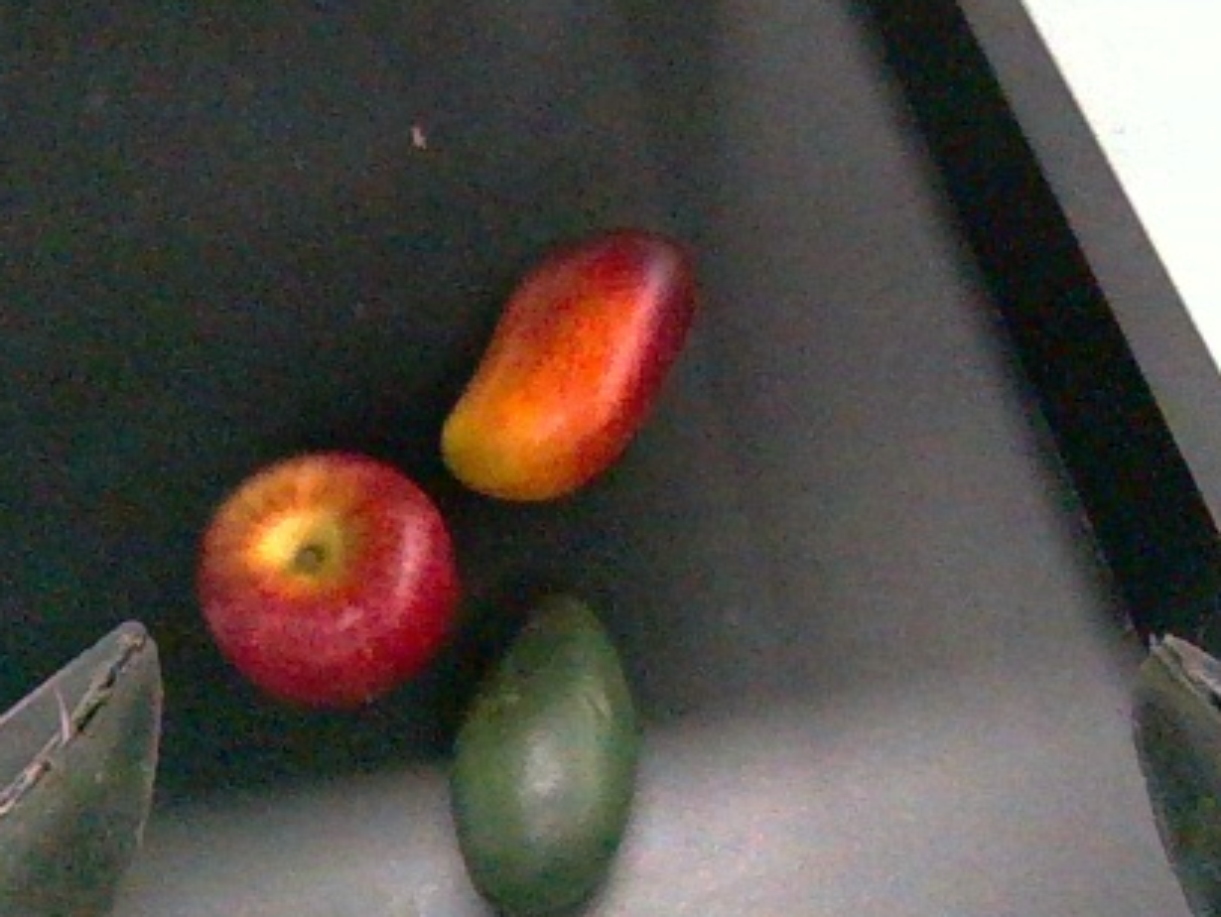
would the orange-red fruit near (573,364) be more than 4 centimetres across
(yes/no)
Yes
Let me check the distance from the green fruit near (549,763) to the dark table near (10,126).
Roughly 39.1 centimetres
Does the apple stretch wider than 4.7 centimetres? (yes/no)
Yes
